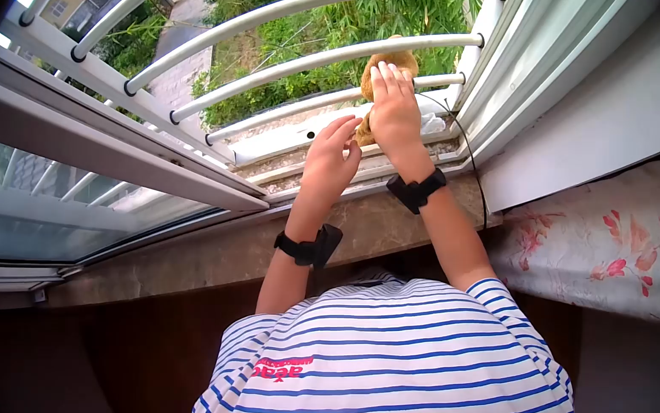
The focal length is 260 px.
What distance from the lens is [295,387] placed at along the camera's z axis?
17.6 cm

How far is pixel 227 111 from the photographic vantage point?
548.0cm

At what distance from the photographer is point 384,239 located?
18.16 inches

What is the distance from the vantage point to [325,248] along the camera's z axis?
40.4cm

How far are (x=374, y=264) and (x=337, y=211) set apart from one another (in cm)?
63.7

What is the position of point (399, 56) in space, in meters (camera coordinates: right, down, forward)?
(0.116, -0.264, 0.393)

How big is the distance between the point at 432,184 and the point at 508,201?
6.77 inches

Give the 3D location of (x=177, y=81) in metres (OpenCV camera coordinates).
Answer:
(-4.653, -3.835, 6.288)

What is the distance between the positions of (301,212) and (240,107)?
5.866 metres

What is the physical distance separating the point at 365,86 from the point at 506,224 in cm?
44.2

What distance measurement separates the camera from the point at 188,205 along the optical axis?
1.561ft

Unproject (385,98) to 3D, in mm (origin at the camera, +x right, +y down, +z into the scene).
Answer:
(76, -154, 342)

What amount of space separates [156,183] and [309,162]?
200 mm

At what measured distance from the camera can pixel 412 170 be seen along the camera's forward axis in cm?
34.7

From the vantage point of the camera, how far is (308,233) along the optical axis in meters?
0.360

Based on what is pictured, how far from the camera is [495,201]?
1.359 ft

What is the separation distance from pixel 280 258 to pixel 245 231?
0.176m

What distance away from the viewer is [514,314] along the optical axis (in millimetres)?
235
